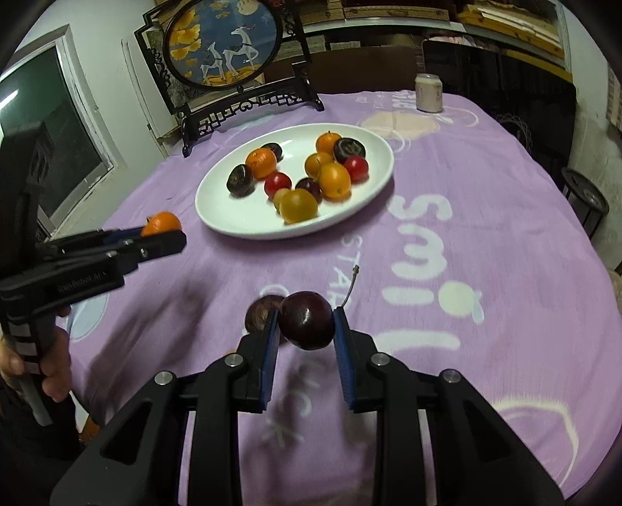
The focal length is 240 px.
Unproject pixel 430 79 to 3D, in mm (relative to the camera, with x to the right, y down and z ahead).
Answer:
(266, -377, 364)

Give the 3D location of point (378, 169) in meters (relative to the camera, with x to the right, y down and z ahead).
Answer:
(0.082, -0.098, 0.258)

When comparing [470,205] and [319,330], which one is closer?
[319,330]

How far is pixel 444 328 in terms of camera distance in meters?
0.145

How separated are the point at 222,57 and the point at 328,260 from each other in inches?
23.26

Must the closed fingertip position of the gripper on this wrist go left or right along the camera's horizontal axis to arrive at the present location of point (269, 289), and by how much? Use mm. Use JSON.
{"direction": "left", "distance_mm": 34}

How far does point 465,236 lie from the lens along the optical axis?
0.190 m

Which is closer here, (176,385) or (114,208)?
(176,385)

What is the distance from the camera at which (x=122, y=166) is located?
3.323ft

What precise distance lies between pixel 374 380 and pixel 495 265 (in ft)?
0.572

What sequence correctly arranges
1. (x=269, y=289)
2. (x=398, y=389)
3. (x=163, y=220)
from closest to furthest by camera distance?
(x=398, y=389) → (x=163, y=220) → (x=269, y=289)

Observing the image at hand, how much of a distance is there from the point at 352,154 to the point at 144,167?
1.455 m

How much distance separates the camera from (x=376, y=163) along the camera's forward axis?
0.269 metres

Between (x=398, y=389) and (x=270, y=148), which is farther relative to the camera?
(x=270, y=148)

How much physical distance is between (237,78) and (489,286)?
2.188 ft

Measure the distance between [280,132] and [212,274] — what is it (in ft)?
0.872

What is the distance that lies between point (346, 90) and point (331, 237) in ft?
3.784

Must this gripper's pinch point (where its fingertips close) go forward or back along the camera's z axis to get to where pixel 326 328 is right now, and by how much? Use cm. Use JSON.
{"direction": "back", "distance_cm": 2.4}

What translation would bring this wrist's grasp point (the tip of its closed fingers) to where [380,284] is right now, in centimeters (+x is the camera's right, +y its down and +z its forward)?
(5.7, -1.2, 5.4)

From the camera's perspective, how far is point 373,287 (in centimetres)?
18.4

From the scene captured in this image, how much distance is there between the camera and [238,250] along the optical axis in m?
0.246

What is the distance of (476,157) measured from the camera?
0.265 meters

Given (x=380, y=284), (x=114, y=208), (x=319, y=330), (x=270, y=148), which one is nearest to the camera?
(x=319, y=330)

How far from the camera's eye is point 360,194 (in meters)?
0.250

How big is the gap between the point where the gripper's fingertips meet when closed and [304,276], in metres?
0.078

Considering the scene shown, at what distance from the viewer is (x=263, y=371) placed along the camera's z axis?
0.072 m

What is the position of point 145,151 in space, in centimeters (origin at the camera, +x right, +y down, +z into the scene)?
(-101.5, -64.1, 114.0)
